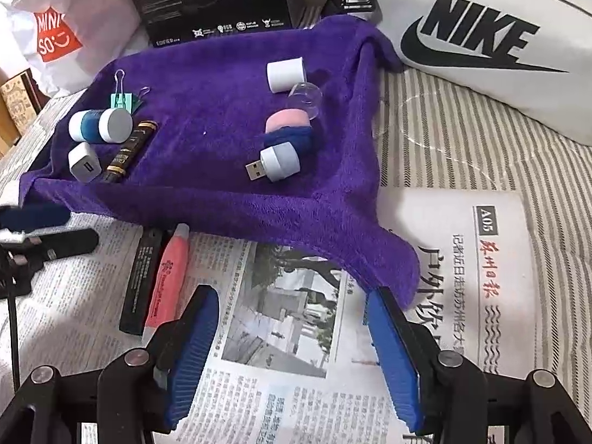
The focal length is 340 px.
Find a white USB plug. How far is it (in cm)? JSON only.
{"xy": [279, 163], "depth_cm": 21.7}
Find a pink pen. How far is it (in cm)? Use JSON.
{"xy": [173, 266], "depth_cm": 20.2}
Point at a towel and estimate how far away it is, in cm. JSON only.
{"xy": [209, 99], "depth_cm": 31.0}
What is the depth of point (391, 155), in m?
0.235
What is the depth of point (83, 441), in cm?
14.4
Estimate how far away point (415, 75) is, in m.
0.284
